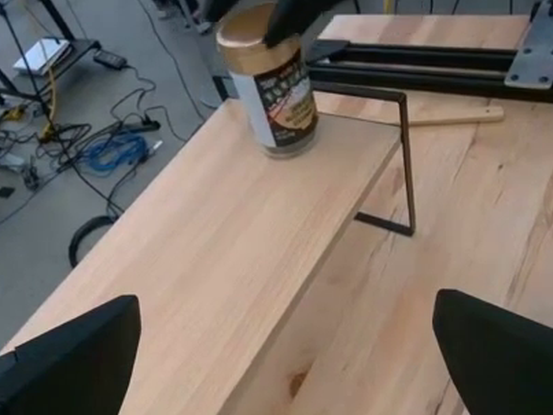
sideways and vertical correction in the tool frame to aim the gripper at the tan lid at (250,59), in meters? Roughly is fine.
left by 0.01 meters, then up by 0.07 meters
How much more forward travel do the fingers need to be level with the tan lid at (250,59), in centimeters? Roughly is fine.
25 centimeters
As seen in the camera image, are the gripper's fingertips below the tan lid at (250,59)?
yes
